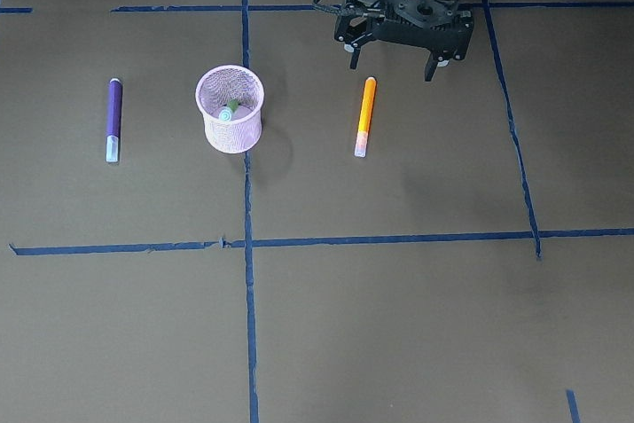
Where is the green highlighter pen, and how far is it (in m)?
(232, 105), 0.894 m
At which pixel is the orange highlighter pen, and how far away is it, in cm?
(369, 94), 93.1 cm
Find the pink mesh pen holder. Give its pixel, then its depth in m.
(230, 97), 0.901 m
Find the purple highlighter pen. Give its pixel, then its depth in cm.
(114, 116), 89.6 cm
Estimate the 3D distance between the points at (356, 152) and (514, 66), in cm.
30.3
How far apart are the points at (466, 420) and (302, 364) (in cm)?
21.3
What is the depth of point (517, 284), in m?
0.832
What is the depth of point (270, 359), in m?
0.774
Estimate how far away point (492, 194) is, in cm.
88.2
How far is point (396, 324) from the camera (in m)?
0.800
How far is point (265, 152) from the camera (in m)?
0.887
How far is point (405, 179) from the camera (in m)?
0.884
